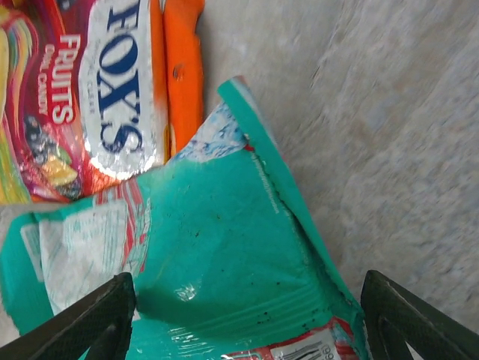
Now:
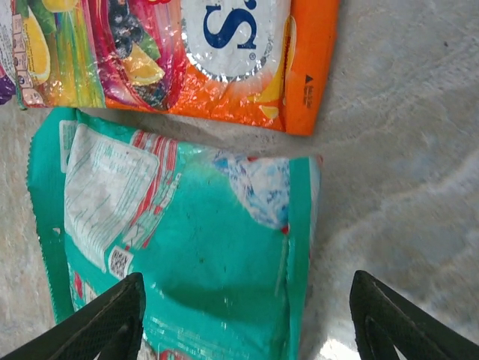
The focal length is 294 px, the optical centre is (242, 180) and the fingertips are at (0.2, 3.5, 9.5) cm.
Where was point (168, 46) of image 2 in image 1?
[76, 153]
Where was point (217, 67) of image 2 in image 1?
[116, 167]
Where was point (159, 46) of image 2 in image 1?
[69, 154]
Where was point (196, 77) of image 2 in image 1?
[101, 177]
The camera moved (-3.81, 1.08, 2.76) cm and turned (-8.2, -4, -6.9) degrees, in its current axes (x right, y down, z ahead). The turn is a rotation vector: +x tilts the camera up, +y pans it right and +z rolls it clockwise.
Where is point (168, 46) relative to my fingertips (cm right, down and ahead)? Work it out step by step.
Match in image 1: (76, 153)
Lens distortion: small
With the camera's turn undone = (76, 153) rotated by (8.2, 4, 6.9) degrees = (105, 93)
Shift in x = 105 − 168 = -63 px
Pixels from centre = 105 − 242 = -137 px
Depth = (focal length × move right − pixels from centre × move ahead) ÷ shift = (294 × (-3.81) − (-137) × 2.76) ÷ (-63) = (-1120.14 − (-378.12)) ÷ (-63) = -742.02 ÷ (-63) = 11.8 cm
Right of the camera = (x − centre x) × depth ÷ focal length = (168 − 242) × 11.8 ÷ 294 = -3.0 cm
Down from the camera = (y − centre y) × depth ÷ focal length = (46 − 180) × 11.8 ÷ 294 = -5.4 cm
From the fingertips = (right, down, depth) − fingertips = (-3.0, -5.4, 11.8) − (0.2, 3.5, 9.5) = (-3.2, -8.9, 2.3) cm
Is that point where the fingertips would close? no
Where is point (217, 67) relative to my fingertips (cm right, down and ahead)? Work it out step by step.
Match in image 1: (116, 167)
Lens distortion: small
With the camera's turn undone = (116, 167) rotated by (8.2, 4, 6.9) degrees = (142, 111)
Shift in x = 142 − 217 = -75 px
Pixels from centre = 142 − 242 = -100 px
Depth = (focal length × move right − pixels from centre × move ahead) ÷ shift = (294 × (-3.81) − (-100) × 2.76) ÷ (-75) = (-1120.14 − (-276)) ÷ (-75) = -844.14 ÷ (-75) = 11.3 cm
Right of the camera = (x − centre x) × depth ÷ focal length = (217 − 242) × 11.3 ÷ 294 = -1.0 cm
Down from the camera = (y − centre y) × depth ÷ focal length = (67 − 180) × 11.3 ÷ 294 = -4.3 cm
From the fingertips = (right, down, depth) − fingertips = (-1.0, -4.3, 11.3) − (0.2, 3.5, 9.5) = (-1.2, -7.8, 1.8) cm
Is that point where the fingertips would close? no
